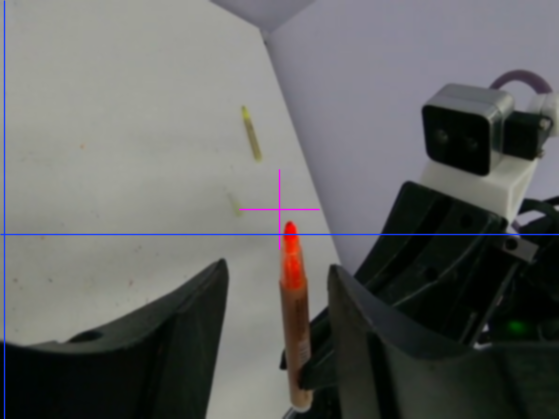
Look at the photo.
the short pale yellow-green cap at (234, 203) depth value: 56.5 cm.
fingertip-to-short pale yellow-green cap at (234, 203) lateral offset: Left: 8.5 cm.
